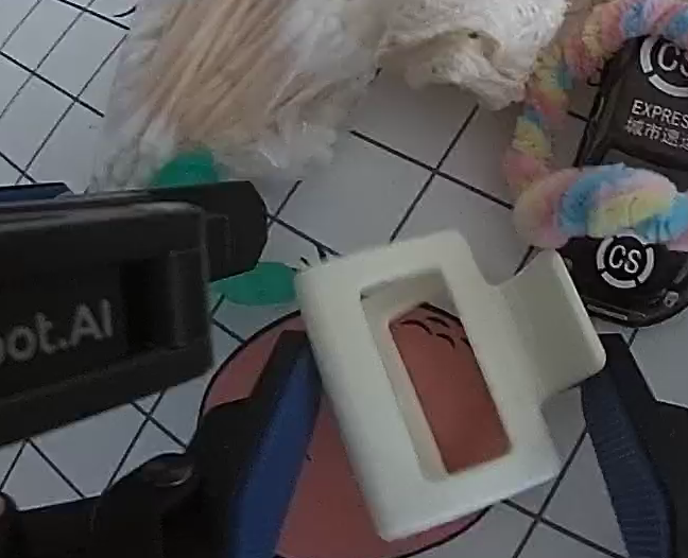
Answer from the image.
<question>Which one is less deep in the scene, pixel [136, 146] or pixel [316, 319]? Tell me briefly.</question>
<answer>Closer: pixel [316, 319]</answer>
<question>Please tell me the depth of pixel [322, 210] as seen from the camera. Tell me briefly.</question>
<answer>Somewhere near 157 millimetres.</answer>
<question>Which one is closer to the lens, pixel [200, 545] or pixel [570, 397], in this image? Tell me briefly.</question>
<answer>It looks like pixel [200, 545] is nearer.</answer>
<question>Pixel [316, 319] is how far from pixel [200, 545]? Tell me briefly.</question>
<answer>About 49 millimetres apart.</answer>
